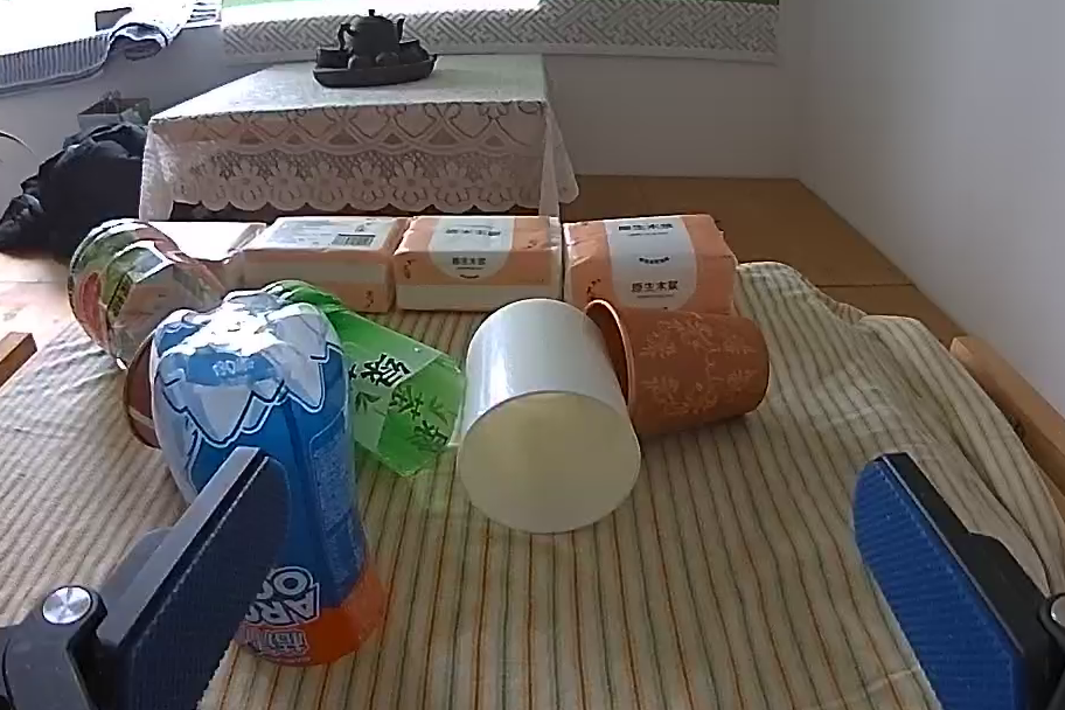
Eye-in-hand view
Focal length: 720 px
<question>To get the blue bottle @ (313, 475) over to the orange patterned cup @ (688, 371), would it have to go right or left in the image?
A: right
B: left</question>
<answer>A: right</answer>
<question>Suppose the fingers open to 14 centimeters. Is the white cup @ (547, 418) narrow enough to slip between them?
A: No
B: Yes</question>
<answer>B: Yes</answer>
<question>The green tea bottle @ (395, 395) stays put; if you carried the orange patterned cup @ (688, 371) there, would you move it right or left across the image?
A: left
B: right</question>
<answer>A: left</answer>
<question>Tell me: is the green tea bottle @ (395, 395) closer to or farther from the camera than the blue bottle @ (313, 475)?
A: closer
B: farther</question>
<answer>B: farther</answer>
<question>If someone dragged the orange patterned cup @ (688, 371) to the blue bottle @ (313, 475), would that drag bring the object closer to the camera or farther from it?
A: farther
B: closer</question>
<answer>B: closer</answer>
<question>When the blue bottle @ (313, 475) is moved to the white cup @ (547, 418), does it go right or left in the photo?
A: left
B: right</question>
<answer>B: right</answer>
